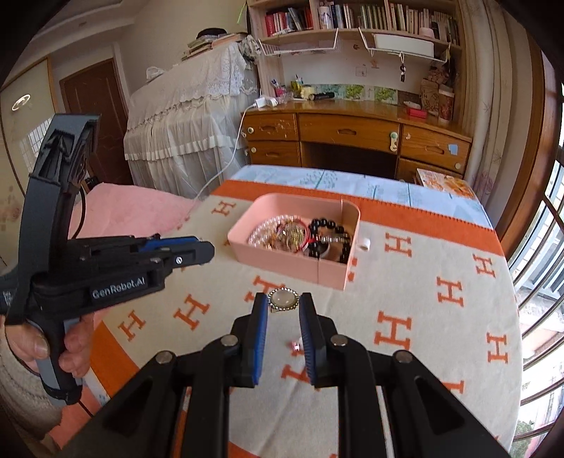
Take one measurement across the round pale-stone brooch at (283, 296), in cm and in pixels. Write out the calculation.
Actual span ≈ 1.5 cm
Edges: (281, 287), (286, 311)
Span in pixels = sqrt((286 - 281)^2 + (311 - 287)^2) = 25 px
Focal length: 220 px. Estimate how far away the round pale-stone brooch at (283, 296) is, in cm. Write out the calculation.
Distance = focal length * actual span / span in pixels = 220 * 1.5 / 25 = 13.2 cm
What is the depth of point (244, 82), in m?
1.040
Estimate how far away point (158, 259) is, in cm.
11.5
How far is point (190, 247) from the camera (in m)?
0.161
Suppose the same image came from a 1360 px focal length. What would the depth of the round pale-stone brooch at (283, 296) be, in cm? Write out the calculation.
Distance = focal length * actual span / span in pixels = 1360 * 1.5 / 25 = 81.6 cm
